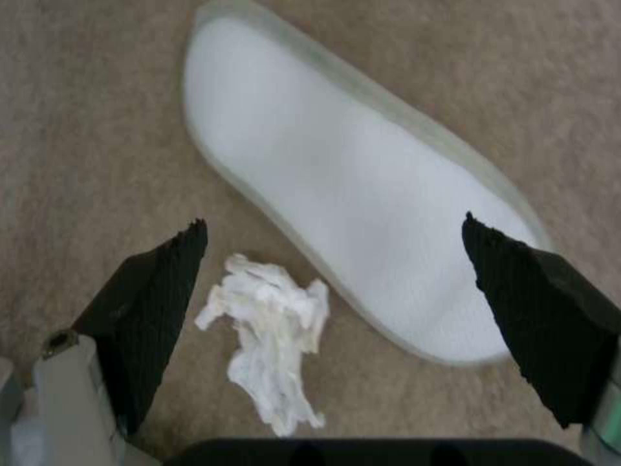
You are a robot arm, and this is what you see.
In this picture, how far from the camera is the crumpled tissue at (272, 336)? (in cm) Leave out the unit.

23.0

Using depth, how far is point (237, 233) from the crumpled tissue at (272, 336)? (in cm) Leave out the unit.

6.3

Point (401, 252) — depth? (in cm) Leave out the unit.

22.2

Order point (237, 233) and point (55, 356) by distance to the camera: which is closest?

point (55, 356)

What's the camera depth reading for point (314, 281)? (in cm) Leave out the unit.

23.4

